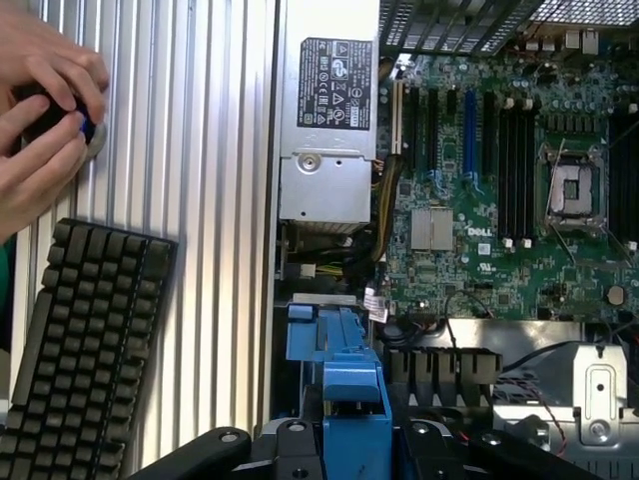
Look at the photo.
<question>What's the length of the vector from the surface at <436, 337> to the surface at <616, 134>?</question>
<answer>Around 29 cm</answer>
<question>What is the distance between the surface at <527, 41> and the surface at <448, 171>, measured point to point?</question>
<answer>Around 16 cm</answer>
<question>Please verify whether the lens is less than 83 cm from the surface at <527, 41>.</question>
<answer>Yes</answer>
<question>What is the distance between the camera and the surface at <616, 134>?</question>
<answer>Around 42 cm</answer>
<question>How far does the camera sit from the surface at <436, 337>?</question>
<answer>Around 42 cm</answer>
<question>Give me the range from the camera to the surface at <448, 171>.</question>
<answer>Around 42 cm</answer>
